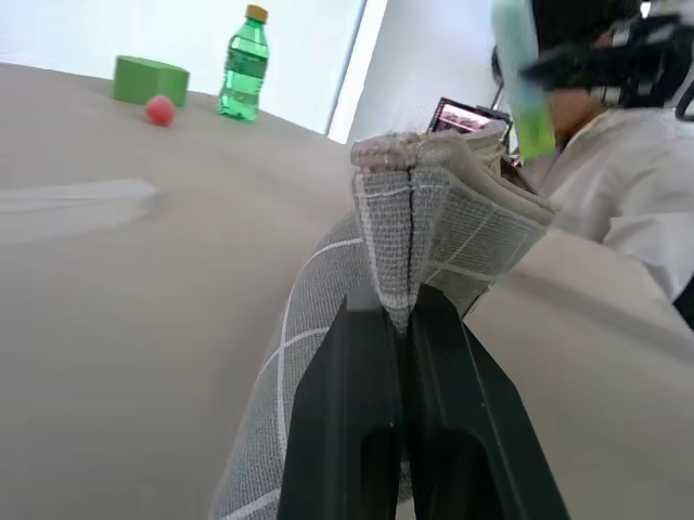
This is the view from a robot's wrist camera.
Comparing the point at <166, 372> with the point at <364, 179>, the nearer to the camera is the point at <364, 179>.
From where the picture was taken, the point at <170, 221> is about 27.4 cm away.
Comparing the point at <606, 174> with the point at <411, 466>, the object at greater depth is the point at <606, 174>.
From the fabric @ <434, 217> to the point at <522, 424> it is 3.3 cm.
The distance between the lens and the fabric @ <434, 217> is 6.9 cm.
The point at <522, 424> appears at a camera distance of 6.0 cm.
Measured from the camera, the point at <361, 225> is 7.2 cm away.
